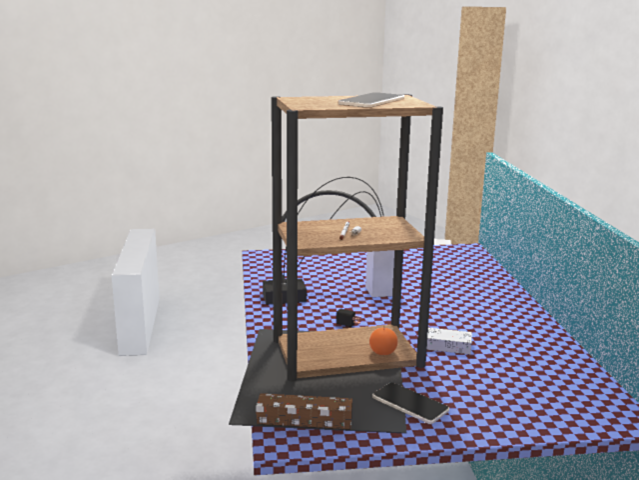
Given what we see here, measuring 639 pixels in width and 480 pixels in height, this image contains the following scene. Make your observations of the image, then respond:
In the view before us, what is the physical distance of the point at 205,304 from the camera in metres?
3.853

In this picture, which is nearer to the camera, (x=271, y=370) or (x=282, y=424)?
(x=282, y=424)

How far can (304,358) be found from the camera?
62.79 inches

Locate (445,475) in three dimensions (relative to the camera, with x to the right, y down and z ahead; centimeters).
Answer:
(44.3, 82.4, 251.3)

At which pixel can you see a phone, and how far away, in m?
(411, 403), 1.440 m

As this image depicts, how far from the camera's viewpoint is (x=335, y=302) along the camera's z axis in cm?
193.1

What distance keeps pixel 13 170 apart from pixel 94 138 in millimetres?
493

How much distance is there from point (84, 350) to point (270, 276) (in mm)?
1620

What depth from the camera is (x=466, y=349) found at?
165.9cm

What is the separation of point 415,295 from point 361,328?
298 millimetres

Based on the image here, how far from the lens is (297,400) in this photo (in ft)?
4.543

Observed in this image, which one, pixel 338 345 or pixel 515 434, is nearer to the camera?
pixel 515 434

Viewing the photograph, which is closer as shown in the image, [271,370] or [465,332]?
[271,370]

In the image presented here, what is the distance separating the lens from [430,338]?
5.480 ft

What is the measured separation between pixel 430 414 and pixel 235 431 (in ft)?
4.922

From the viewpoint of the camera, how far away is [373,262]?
6.332ft

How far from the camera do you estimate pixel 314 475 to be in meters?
2.503

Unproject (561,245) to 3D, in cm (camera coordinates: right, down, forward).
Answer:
(60.8, 1.4, 179.9)
